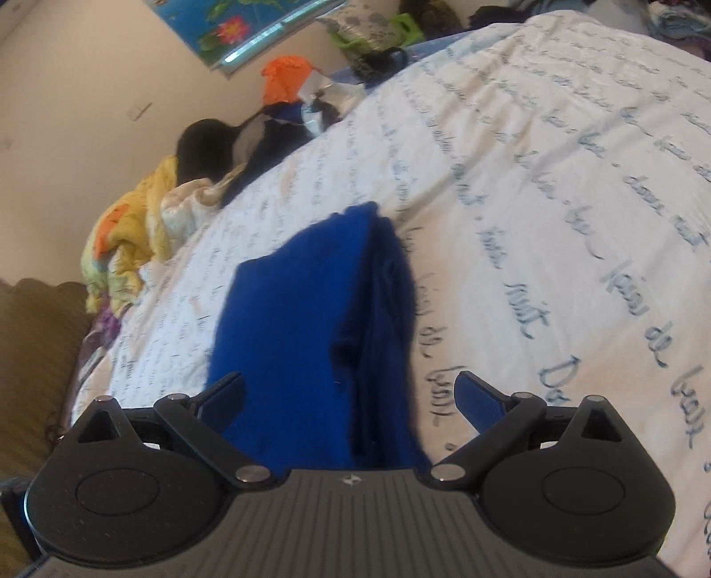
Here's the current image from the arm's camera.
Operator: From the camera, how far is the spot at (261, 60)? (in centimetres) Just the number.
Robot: 182
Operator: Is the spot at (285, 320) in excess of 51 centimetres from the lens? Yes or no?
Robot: No
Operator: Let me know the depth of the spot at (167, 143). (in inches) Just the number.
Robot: 71
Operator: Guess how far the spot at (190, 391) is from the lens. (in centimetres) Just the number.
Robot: 37
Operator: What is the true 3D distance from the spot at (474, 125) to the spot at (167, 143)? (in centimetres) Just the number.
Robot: 217
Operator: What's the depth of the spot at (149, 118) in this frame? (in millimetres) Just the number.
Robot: 1673
